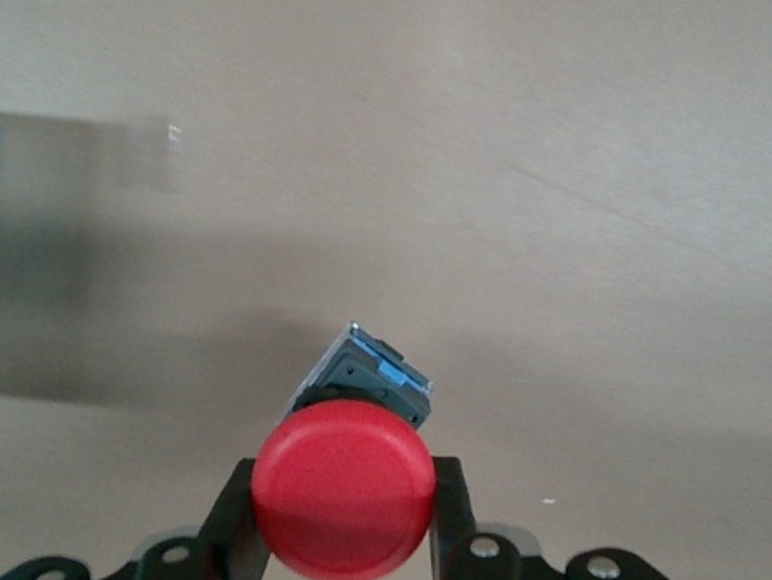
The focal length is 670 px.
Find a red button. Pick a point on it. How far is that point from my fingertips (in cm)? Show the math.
Where the fingertips would meet: at (349, 496), depth ≈ 16.4 cm
Red button: at (345, 473), depth ≈ 13.4 cm
Forward = object depth − fingertip depth = 13.4 − 16.4 = -3.0 cm
Right of the fingertips ≈ 0.1 cm
Down from the fingertips ≈ -1.6 cm
Total distance = √(forward² + right² + down²) = √((-3.0)² + 0.1² + (-1.6)²) = 3.4 cm
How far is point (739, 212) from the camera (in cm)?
26.5
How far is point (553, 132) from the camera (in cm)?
26.2
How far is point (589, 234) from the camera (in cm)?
26.4
